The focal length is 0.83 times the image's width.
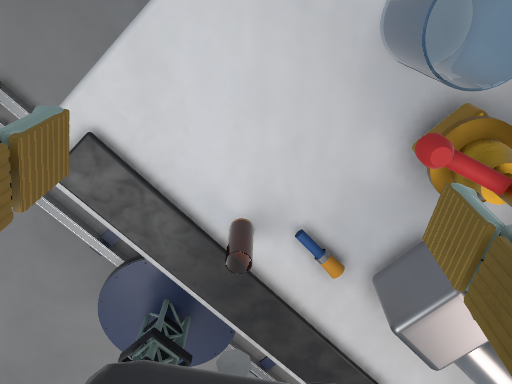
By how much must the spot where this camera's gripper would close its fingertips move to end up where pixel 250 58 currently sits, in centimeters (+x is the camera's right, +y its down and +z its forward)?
(-0.7, -16.1, 33.3)

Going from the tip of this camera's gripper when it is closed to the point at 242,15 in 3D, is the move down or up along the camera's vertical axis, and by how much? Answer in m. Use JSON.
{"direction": "up", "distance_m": 0.206}

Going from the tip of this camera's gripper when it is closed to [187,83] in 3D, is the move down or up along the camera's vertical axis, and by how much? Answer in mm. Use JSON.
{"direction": "up", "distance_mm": 133}

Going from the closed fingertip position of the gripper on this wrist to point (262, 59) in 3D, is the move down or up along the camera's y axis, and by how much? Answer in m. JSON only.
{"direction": "up", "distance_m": 0.159}

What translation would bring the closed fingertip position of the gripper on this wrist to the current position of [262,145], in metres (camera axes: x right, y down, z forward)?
(0.009, -0.056, 0.380)

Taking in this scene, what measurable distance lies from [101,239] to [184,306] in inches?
17.37

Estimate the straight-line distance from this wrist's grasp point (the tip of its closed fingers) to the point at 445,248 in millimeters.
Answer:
92

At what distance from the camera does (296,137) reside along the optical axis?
0.580m

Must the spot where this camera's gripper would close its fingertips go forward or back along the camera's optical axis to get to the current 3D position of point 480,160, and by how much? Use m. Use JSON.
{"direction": "forward", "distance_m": 0.262}

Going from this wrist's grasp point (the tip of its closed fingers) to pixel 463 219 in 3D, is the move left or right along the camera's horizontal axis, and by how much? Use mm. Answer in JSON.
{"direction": "right", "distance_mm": 88}

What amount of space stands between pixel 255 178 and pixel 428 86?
10.12 inches

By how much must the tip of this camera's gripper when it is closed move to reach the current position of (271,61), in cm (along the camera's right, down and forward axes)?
(2.0, -15.7, 33.4)

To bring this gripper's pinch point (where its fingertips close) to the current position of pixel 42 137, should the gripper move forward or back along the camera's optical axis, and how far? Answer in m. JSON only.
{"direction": "back", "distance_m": 0.033}

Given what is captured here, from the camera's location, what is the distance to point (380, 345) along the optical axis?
73.1 cm

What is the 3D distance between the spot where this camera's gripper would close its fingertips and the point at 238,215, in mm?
428

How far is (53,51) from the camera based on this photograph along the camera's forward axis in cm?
138.4

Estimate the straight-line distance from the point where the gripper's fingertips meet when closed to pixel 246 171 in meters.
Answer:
0.397

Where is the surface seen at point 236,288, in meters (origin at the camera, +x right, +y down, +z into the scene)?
(-0.030, 0.150, 0.667)

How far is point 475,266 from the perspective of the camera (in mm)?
173

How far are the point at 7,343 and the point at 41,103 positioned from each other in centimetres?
113.6
